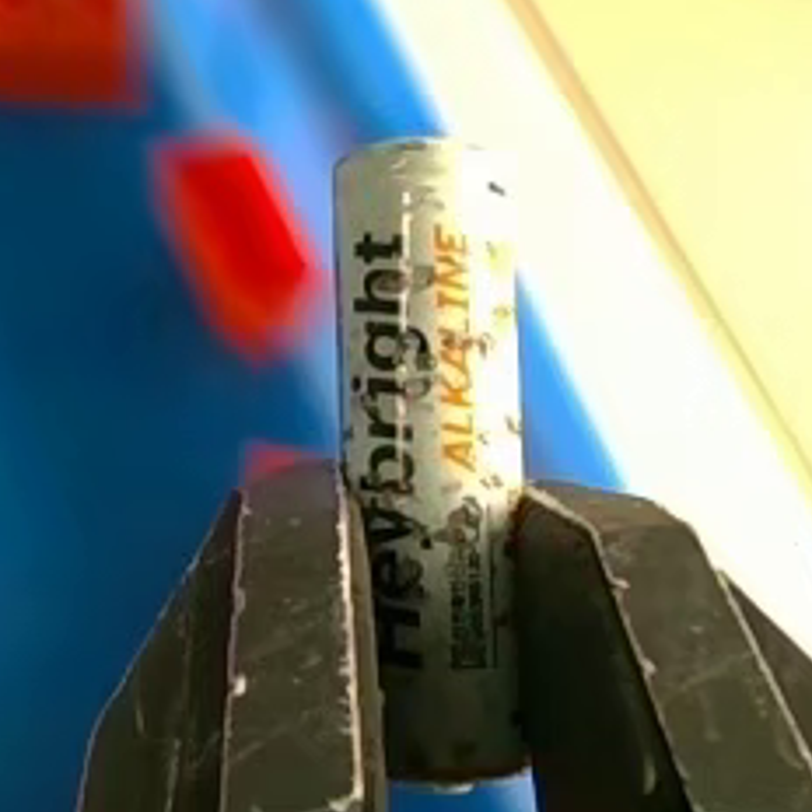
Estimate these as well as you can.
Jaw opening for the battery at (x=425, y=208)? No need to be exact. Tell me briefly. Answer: Something like 14 mm.
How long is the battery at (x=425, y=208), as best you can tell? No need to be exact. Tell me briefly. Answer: About 51 mm.
